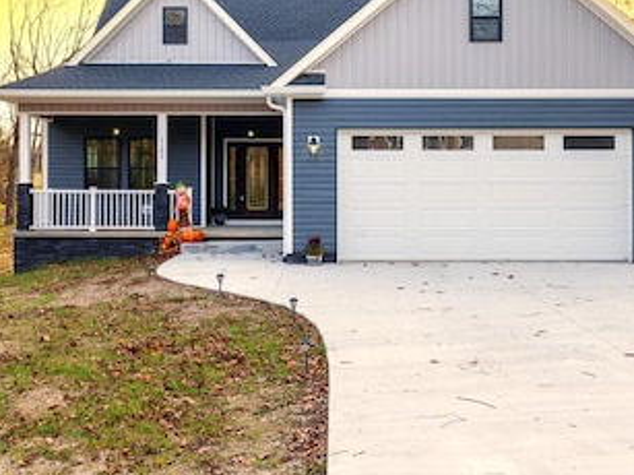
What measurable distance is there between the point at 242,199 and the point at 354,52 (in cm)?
536

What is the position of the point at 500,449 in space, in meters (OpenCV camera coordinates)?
(1.13, 1.29, 4.63)

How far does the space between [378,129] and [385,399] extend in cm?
801

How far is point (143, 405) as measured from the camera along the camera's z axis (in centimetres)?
594

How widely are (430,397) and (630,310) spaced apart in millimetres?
4235

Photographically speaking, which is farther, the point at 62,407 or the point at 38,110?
the point at 38,110

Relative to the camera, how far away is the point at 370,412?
5382mm

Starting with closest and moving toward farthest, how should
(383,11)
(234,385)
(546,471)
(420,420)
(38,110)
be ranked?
(546,471) → (420,420) → (234,385) → (383,11) → (38,110)

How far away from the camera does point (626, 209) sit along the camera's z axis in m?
13.0

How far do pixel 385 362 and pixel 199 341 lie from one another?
6.90ft

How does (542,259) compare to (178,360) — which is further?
(542,259)

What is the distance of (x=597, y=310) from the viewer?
8.80 metres

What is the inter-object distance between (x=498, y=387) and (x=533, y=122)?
8.02m

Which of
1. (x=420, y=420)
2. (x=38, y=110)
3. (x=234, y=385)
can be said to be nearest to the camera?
(x=420, y=420)

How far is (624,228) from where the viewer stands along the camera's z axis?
42.6 ft

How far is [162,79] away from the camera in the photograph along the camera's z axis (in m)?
15.4

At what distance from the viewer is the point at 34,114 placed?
50.6ft

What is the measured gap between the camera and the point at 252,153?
55.8ft

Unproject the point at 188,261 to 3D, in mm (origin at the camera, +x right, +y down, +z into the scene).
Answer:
(-2252, 400, 13155)

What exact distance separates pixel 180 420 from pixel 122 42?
12815mm

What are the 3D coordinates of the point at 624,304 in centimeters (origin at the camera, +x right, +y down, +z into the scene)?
(380, 82, 916)

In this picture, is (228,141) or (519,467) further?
(228,141)

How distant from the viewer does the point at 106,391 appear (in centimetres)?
631
